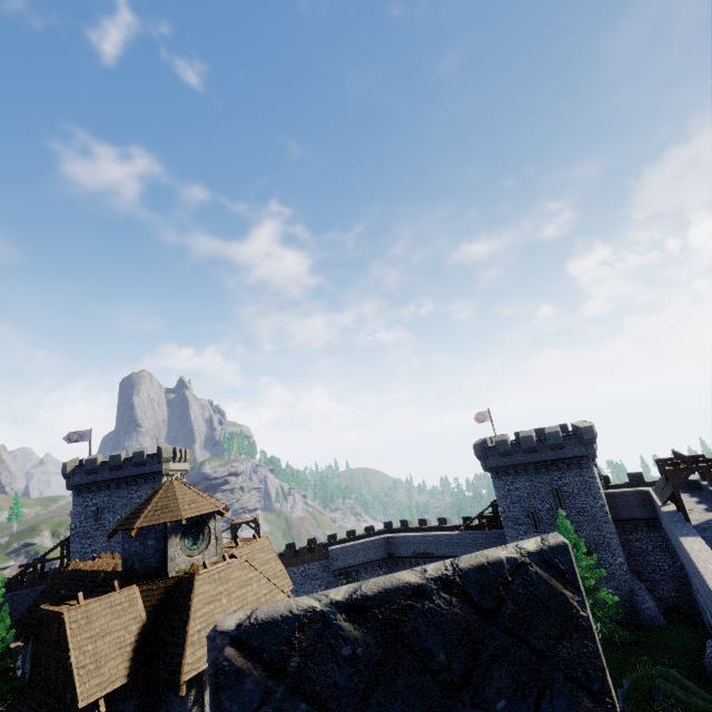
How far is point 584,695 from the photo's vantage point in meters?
1.24

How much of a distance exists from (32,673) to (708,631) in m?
46.5

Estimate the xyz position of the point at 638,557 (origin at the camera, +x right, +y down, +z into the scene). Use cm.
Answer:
(2698, 1932, 3406)

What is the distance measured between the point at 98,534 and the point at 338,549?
28.5m

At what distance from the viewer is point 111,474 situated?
42312 millimetres

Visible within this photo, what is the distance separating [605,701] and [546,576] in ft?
1.38

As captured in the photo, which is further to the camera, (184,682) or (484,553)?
(184,682)

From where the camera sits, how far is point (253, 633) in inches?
44.2

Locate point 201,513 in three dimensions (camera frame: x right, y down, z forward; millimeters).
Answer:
(-9082, 9279, 20984)

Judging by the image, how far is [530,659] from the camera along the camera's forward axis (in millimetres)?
1241

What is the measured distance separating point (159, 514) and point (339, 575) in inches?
1359

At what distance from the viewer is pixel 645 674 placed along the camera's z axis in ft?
71.3

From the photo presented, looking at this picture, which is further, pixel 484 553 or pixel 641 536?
pixel 641 536

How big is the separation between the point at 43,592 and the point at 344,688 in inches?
1504

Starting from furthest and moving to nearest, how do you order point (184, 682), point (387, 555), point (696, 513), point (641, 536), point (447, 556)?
point (387, 555), point (447, 556), point (641, 536), point (696, 513), point (184, 682)

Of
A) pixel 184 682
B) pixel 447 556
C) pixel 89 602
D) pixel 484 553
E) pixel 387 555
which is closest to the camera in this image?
pixel 484 553

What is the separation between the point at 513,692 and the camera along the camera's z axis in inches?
47.3

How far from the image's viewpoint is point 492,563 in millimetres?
1318

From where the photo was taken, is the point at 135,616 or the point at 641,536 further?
the point at 641,536

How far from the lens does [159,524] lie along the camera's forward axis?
1975cm

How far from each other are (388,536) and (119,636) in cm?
3763

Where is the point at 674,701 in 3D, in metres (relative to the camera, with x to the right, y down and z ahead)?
(16.24, 17.60, 18.14)

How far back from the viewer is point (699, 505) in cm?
2934
